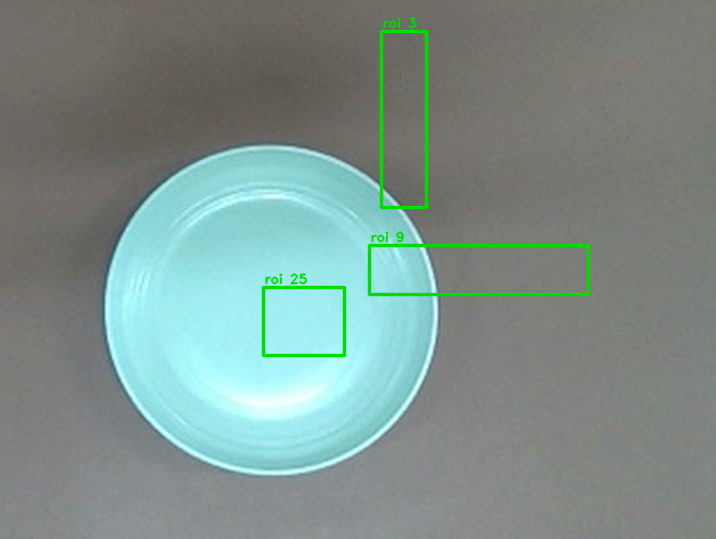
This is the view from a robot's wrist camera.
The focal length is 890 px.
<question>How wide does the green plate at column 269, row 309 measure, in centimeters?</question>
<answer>19.9 centimeters</answer>
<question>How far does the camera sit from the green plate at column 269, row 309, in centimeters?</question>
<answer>54.4 centimeters</answer>
